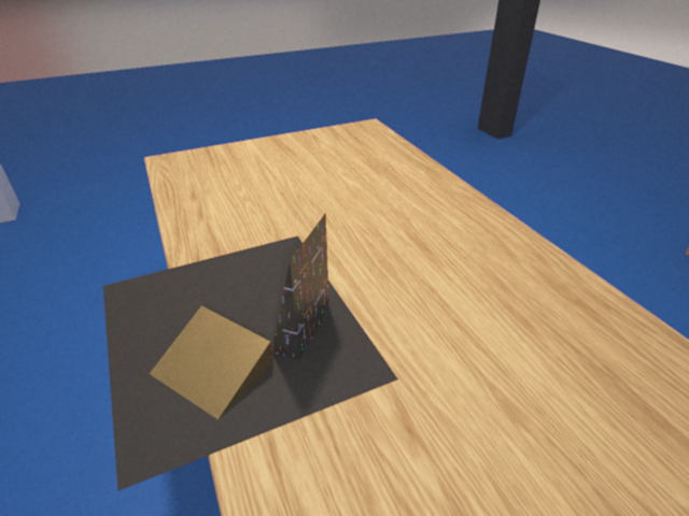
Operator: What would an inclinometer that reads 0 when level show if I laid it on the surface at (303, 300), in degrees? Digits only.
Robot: 90
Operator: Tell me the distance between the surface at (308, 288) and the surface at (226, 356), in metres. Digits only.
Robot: 0.153
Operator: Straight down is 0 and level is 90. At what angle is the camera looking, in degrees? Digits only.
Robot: 54
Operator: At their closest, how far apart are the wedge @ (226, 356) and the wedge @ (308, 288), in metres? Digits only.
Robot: 0.015
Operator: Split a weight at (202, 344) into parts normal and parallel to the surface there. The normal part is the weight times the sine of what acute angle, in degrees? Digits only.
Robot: 67
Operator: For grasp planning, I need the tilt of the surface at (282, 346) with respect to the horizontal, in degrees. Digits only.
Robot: 90
